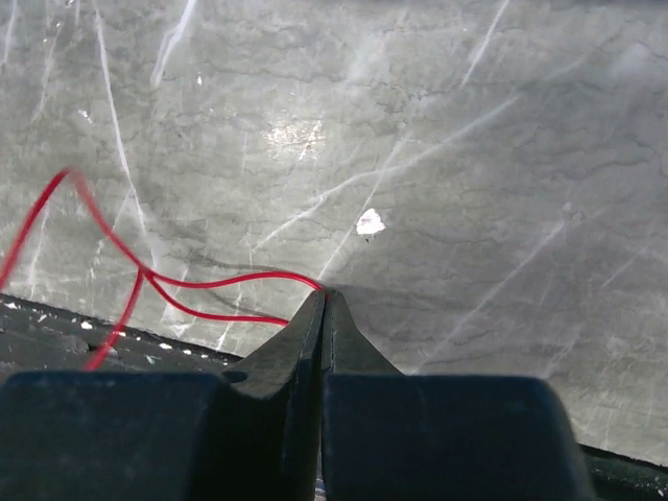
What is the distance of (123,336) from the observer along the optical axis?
0.181 m

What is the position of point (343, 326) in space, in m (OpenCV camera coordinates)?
(0.000, 0.020, 0.106)

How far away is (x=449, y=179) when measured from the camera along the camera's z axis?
0.404 feet

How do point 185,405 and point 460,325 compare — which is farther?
point 460,325

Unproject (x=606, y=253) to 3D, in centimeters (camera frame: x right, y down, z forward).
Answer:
(8.0, 0.1, 12.3)

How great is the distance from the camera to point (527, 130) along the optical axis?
113 mm

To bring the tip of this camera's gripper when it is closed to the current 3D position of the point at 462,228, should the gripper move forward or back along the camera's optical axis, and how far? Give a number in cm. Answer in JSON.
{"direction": "back", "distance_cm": 2.0}

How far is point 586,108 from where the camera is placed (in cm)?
10.8

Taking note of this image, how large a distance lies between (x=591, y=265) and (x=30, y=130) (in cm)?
19.5

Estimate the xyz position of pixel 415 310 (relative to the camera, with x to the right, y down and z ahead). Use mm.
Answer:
(26, 22, 146)

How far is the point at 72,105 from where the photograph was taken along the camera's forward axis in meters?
0.137

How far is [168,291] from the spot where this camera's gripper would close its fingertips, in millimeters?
67

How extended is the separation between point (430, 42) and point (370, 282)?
0.252 ft

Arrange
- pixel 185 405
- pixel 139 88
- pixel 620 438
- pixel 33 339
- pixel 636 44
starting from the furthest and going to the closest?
pixel 33 339 → pixel 620 438 → pixel 139 88 → pixel 636 44 → pixel 185 405

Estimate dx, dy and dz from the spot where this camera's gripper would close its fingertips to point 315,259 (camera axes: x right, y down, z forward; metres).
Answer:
(-0.004, -0.015, -0.005)

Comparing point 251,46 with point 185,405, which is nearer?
point 185,405

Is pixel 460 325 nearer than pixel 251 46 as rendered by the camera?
No

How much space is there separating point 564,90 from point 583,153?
19 millimetres

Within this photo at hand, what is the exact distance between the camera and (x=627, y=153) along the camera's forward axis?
11.0 centimetres

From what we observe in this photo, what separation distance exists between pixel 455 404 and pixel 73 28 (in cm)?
15.4

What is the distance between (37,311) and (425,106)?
0.624 feet

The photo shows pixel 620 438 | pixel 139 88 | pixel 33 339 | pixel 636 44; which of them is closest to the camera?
pixel 636 44

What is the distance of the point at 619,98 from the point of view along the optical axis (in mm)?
105

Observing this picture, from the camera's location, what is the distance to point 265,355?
0.086 m

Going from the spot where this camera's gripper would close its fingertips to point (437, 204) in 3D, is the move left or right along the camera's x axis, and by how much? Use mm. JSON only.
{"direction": "right", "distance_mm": 35}

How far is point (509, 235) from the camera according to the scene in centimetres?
12.7

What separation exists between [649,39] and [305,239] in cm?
10.8
